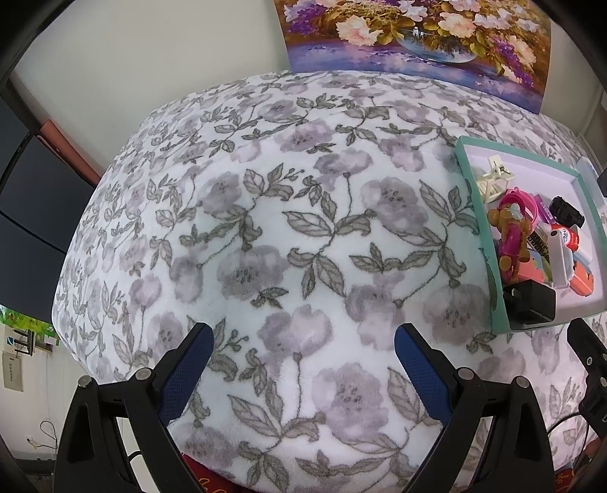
Given the surface at <226, 105> and the surface at <456, 197>, return the one closer to the camera. Format: JSON
Answer: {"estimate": "surface at <456, 197>"}
Which is the more faraway one, the surface at <388, 200> or the surface at <430, 320>? Format: JSON
Answer: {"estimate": "surface at <388, 200>"}
In terms of distance from the camera, does the surface at <404, 250> exceed the surface at <140, 162>? Format: JSON
Answer: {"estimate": false}
